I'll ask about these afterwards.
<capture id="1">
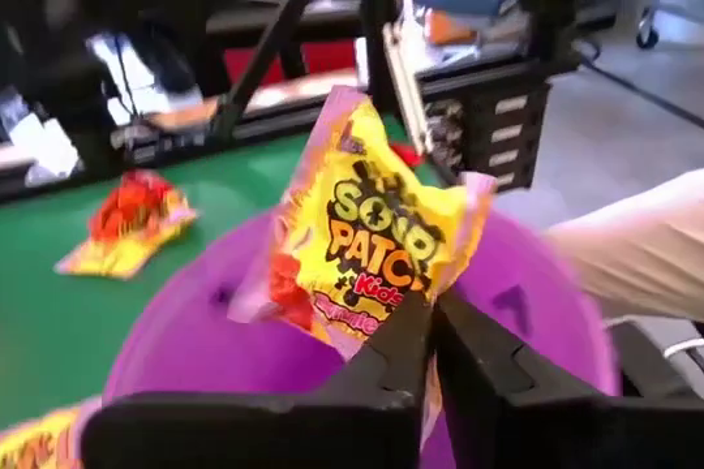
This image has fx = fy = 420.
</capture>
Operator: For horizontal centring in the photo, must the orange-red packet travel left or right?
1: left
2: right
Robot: 2
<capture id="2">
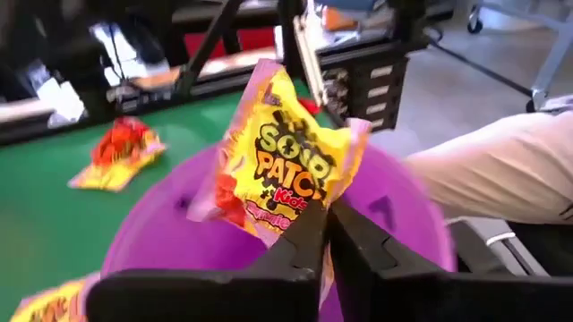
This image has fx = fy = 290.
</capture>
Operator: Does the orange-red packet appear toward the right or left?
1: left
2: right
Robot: 1
